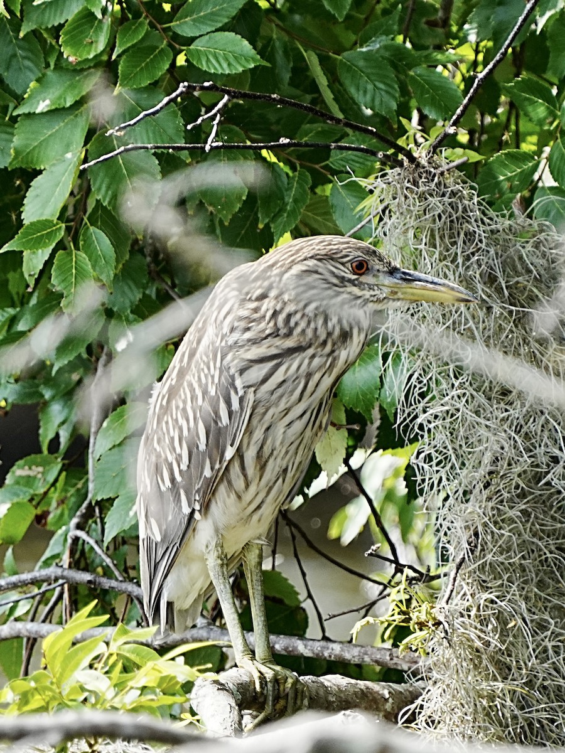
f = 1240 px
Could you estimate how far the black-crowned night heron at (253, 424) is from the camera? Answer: 108.2 cm
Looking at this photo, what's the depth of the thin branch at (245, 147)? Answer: 104.8 cm
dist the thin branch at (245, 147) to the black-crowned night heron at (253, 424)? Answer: 23.8 cm
